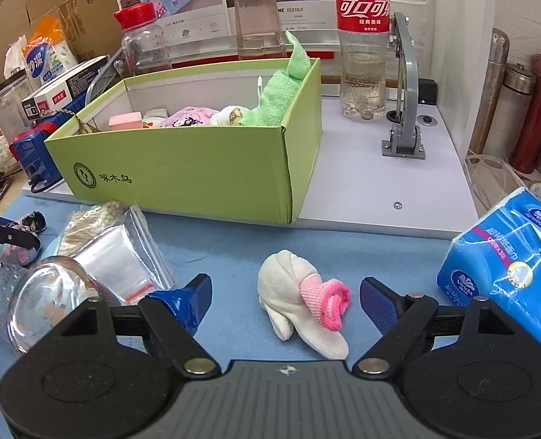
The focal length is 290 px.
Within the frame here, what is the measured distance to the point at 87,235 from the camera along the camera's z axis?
0.840 ft

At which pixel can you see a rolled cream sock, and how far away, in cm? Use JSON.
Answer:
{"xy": [302, 308], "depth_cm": 18.4}

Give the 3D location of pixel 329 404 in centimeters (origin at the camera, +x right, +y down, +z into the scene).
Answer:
(1.0, 3.4, 4.6)

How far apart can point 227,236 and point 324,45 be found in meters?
0.284

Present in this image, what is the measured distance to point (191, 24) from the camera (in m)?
0.410

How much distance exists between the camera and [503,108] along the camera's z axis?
355 mm

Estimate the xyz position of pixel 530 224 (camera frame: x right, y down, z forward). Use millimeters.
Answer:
(172, 5, 141)

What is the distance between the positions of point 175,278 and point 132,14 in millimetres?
354

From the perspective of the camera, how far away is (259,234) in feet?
0.842

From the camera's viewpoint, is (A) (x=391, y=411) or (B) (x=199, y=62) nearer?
(A) (x=391, y=411)

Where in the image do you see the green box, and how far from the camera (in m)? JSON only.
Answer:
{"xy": [192, 165], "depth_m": 0.220}

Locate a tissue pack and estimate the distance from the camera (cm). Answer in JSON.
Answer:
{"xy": [526, 286], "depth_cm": 12.4}

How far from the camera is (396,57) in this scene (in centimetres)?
28.5

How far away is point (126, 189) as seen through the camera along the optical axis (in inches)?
10.61

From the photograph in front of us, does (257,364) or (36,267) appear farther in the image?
(36,267)

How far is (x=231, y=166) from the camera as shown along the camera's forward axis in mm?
209

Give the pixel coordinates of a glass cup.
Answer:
[49, 298]

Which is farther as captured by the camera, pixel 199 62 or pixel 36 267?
pixel 199 62

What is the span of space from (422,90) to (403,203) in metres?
0.234

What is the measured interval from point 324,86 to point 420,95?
5.77 inches

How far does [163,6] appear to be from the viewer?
387 millimetres
